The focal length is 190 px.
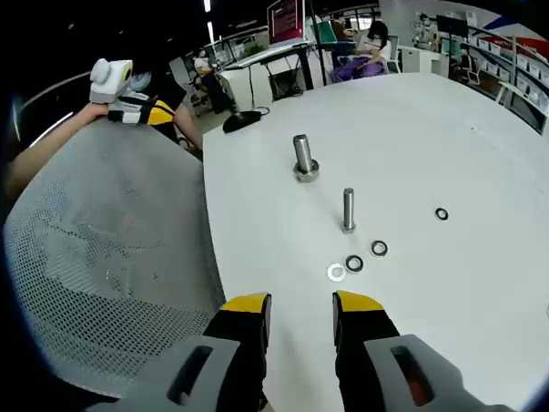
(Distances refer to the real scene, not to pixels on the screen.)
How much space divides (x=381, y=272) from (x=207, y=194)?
0.963 feet

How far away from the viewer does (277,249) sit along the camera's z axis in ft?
0.71

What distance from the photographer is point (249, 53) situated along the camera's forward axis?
262.7 cm

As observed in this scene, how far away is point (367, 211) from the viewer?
21.1 cm

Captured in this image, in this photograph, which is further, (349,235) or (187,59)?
(187,59)

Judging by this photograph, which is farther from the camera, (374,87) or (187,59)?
(187,59)

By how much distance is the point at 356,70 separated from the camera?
65.51 inches

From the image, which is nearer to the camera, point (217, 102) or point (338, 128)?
point (338, 128)

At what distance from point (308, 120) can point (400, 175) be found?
25.6 centimetres

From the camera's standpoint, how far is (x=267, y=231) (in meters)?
0.24

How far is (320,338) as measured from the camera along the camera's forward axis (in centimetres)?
14.0

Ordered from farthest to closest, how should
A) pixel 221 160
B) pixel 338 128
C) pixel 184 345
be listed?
pixel 221 160 > pixel 338 128 > pixel 184 345

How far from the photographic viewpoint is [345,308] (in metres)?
0.08

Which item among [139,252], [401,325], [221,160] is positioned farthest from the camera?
[221,160]

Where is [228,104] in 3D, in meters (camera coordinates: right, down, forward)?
(-1.014, -2.154, 3.616)

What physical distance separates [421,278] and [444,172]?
18.3 centimetres

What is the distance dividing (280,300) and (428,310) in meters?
0.15

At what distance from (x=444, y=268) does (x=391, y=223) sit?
0.08m

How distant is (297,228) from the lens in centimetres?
22.7

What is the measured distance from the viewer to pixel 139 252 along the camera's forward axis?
183mm

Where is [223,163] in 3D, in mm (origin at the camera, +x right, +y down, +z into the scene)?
(-107, -88, 384)

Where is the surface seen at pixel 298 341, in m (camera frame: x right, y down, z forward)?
(0.019, 0.124, 0.144)

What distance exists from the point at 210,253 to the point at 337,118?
0.38m
